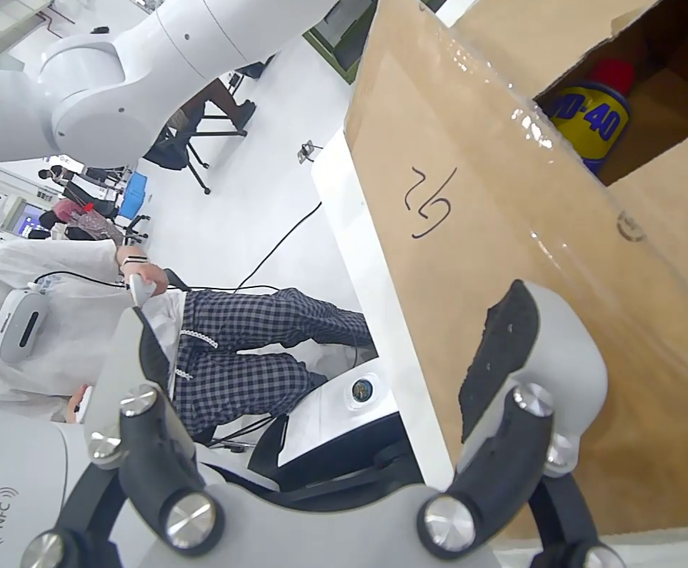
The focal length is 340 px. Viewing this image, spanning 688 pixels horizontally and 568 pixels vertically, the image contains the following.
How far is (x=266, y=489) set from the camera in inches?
25.04

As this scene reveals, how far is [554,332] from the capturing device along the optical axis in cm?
8.2

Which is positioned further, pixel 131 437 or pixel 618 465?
pixel 618 465

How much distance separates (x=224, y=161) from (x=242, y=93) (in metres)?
0.754

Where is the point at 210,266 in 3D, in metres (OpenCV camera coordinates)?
(-0.931, -0.112, 2.296)

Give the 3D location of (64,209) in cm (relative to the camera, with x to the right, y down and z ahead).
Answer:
(-279.5, -73.7, 320.7)

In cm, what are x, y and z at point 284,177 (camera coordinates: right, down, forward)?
(-36.5, -61.9, 199.0)

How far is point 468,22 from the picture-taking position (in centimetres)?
22.8

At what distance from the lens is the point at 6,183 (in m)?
4.078

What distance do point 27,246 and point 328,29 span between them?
1698 mm

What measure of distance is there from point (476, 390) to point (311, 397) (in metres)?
0.766

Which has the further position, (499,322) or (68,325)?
(68,325)

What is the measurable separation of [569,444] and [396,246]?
14.9 cm

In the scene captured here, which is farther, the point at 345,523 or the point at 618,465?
the point at 618,465

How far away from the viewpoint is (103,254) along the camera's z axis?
791 mm

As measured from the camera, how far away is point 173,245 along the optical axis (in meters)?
3.015

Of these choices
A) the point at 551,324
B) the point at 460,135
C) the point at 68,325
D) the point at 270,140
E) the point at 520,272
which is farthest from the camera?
the point at 270,140

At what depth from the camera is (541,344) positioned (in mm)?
80

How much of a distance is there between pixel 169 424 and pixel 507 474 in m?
0.073

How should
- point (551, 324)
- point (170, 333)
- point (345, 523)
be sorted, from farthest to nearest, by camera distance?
point (170, 333) → point (551, 324) → point (345, 523)

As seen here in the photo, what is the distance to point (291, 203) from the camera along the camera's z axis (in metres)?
1.832

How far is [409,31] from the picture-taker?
0.208 metres

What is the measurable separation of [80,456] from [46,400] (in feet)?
1.985
